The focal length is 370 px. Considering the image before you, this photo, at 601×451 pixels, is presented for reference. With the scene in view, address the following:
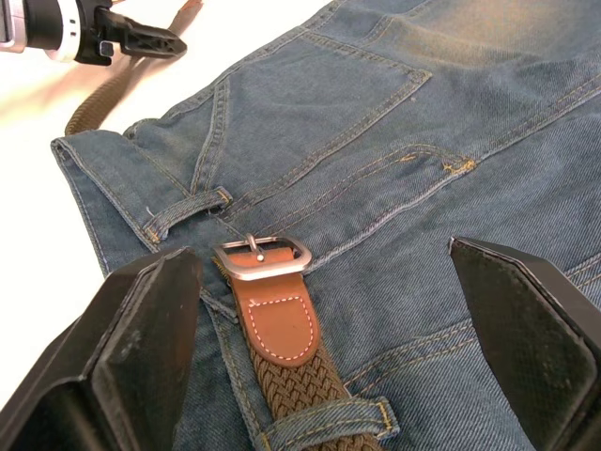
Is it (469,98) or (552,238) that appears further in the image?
(469,98)

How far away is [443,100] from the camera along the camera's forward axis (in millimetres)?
259

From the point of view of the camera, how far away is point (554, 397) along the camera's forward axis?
0.063 m

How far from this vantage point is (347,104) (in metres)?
0.272

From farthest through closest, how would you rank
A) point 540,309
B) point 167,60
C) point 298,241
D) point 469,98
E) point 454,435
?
point 167,60 → point 469,98 → point 298,241 → point 454,435 → point 540,309

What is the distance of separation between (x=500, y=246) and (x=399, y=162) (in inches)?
5.62

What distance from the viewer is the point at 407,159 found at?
22.3 cm

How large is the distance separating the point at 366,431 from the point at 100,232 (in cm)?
15.6

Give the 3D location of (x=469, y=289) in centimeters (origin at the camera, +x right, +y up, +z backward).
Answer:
(4.2, -1.8, -9.3)

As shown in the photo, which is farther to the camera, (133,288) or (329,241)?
(329,241)

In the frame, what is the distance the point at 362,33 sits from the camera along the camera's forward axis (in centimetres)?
33.3

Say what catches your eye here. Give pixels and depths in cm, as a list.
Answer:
- braided belt [298,385]: 12.8 cm
- silver buckle [260,259]: 16.1 cm

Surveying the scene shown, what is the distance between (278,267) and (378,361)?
5.6 centimetres

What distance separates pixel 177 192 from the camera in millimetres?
219

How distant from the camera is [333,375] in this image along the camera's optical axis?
0.447 ft

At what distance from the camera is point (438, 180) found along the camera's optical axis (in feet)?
0.673

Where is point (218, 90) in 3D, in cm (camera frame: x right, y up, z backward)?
(-6.8, 10.5, -29.9)

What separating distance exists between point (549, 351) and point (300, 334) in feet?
0.303
